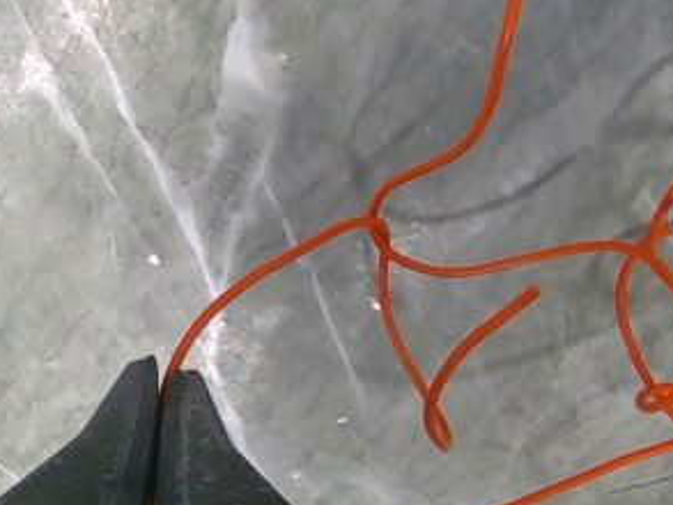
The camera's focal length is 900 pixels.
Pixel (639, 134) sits 19.6 cm from the camera.
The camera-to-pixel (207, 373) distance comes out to 20.5 cm.
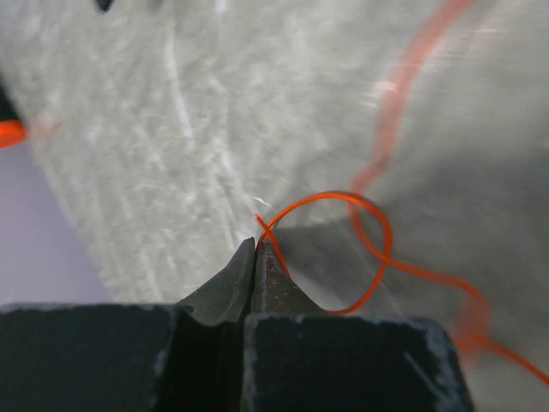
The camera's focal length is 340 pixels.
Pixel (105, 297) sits 35.1 cm from the camera.
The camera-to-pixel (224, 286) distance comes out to 9.2 cm.
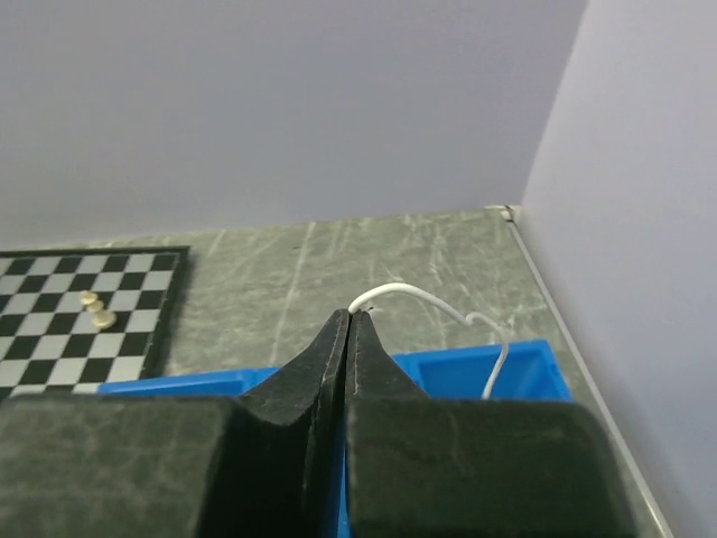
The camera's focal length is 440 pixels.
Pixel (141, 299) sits 61.1 cm from the camera.
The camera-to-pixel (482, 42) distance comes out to 56.5 cm.
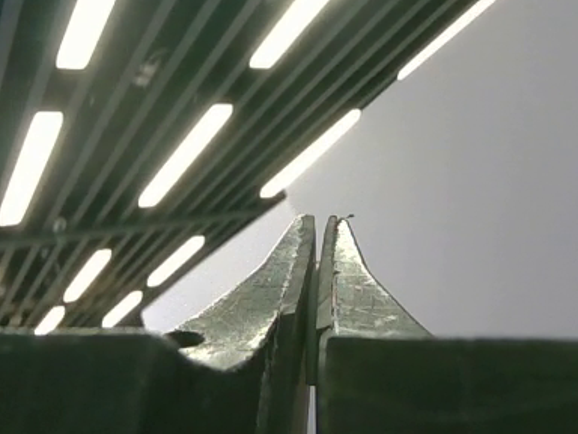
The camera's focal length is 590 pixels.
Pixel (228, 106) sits 313.4 cm from the camera.
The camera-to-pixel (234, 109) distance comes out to 317.3 cm.
